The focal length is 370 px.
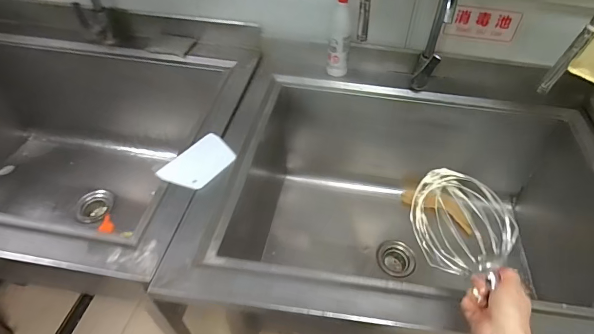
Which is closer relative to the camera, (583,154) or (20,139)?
(583,154)

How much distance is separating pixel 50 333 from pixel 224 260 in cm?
115.2

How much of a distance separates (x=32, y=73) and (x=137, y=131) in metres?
0.363

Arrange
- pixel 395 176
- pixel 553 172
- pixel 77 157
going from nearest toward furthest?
pixel 553 172 → pixel 395 176 → pixel 77 157

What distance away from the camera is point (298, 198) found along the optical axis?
1.244m

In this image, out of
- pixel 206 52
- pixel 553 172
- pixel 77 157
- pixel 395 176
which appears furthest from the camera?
pixel 77 157

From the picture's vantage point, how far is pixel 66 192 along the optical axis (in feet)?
4.166

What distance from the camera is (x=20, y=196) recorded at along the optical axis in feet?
4.148

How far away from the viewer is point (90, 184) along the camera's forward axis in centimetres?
129.1

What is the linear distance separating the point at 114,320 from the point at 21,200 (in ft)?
1.835

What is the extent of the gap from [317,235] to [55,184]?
881mm

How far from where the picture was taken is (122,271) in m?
0.648

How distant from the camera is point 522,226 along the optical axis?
3.588 ft

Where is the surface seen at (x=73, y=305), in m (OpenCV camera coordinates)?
(-0.832, 0.521, 1.488)

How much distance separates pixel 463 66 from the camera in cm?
103.7

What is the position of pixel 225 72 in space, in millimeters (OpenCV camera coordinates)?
(-202, -273, 1085)

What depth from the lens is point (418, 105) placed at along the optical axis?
113.8 centimetres

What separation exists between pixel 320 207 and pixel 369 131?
309 millimetres

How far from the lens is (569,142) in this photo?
0.894 m

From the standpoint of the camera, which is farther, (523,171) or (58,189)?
(58,189)

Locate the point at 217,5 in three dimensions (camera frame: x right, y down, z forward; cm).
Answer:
(-22.8, -47.1, 108.9)

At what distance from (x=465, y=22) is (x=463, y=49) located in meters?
0.086

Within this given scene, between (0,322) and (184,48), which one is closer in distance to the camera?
(184,48)
